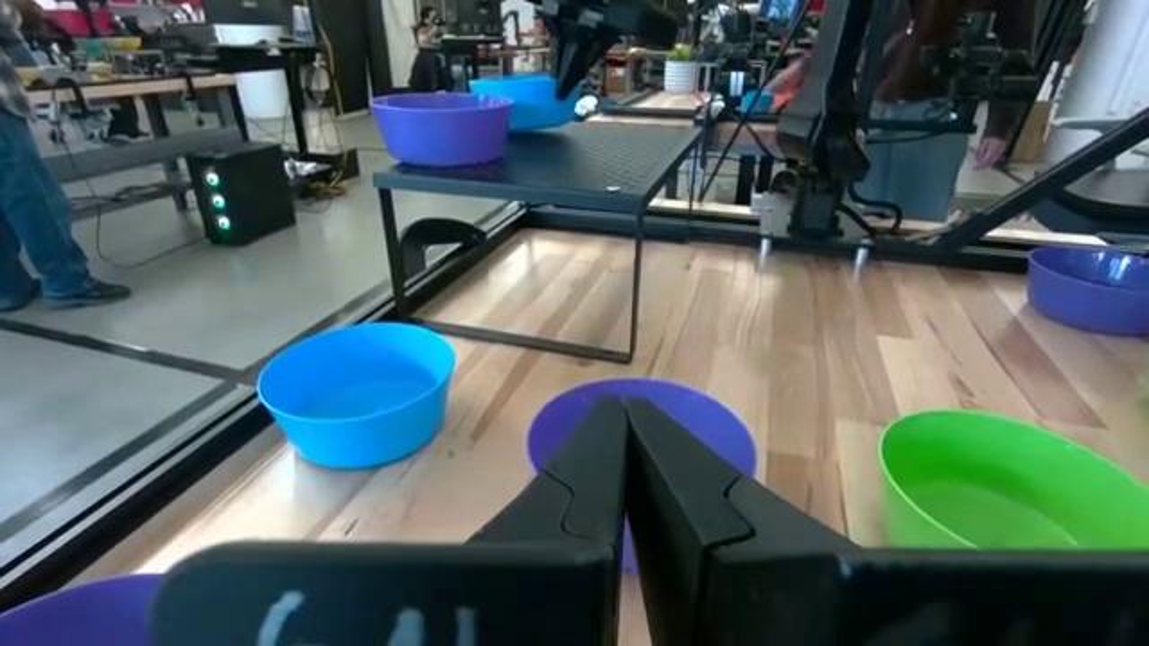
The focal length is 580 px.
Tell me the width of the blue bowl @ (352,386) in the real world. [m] Maybe 0.110 metres.
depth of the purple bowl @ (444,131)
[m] I'd say 0.440 metres.
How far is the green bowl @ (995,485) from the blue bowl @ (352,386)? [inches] It comes to 15.7 inches.
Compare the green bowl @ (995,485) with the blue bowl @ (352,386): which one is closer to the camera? Closer: the green bowl
